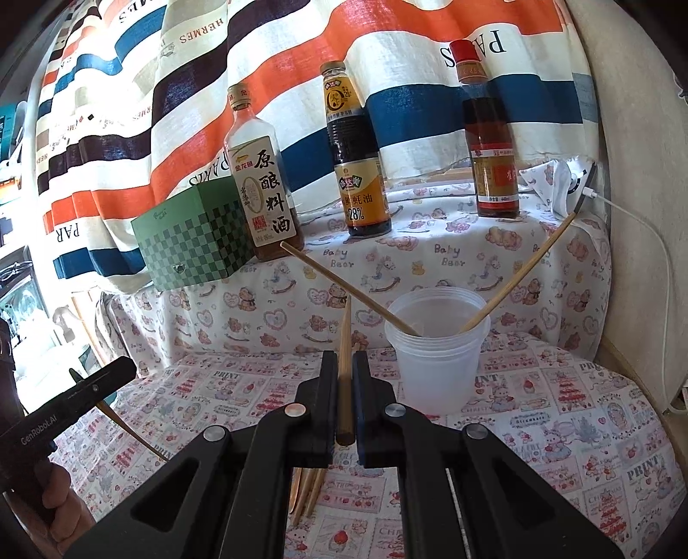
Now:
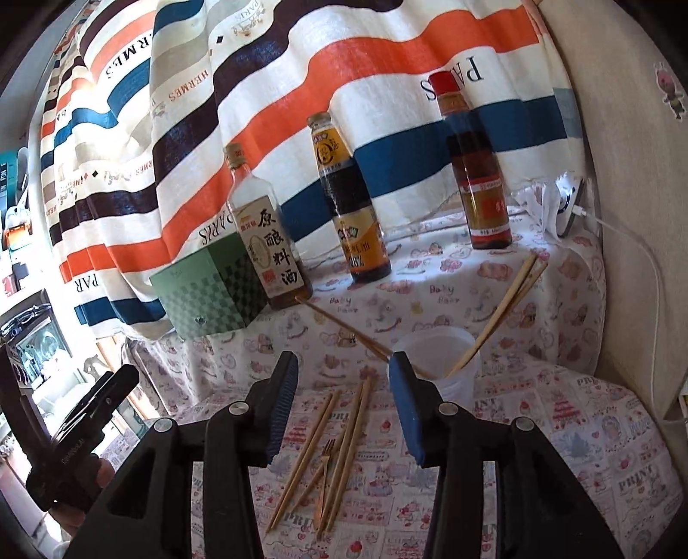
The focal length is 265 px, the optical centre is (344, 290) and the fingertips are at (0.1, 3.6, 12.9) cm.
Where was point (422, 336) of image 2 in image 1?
[424, 296]
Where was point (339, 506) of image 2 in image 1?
[320, 487]
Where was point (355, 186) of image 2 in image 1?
[363, 135]
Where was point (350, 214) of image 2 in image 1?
[355, 162]
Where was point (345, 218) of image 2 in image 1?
[349, 166]
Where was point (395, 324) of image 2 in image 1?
[393, 284]
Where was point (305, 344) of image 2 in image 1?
[290, 301]
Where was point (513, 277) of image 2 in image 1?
[522, 246]
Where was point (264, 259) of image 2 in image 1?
[256, 203]
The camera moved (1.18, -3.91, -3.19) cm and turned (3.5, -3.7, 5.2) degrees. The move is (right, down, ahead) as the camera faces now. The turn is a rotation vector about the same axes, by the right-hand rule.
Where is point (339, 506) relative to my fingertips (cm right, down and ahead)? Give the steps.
Match in image 1: (320, 487)
Lens distortion: noticeable, but triangulation still works here
With the camera's turn undone = (320, 487) rotated by (-3.5, 3.7, -5.2) degrees = (356, 514)
Parallax in x = 356 - 339 = 17 px
Pixels from centre = 356 - 344 = 12 px
Depth = (focal length * move right - pixels from centre * move ahead) / parallax = (265 * 1.18 - 12 * (-3.19)) / 17 = (312.7 - (-38.28)) / 17 = 350.98 / 17 = 20.6 cm
Right of the camera: about -0.5 cm
Down from the camera: about 22.4 cm
Offset = (right, down, depth) - fingertips = (-0.5, 22.4, 20.6) - (0.1, 3.6, 12.9) = (-0.6, 18.8, 7.7) cm
Between the fingers? no
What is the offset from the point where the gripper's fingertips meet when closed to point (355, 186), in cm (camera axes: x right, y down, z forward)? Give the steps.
Match in image 1: (363, 135)
Lens distortion: too large to triangulate
Estimated depth: about 32.1 cm
Right of the camera: about 1.4 cm
Down from the camera: about -13.3 cm
Offset = (right, down, depth) - fingertips = (1.4, -13.3, 32.1) - (0.1, 3.6, 12.9) = (1.3, -16.9, 19.2) cm
Between the fingers? no
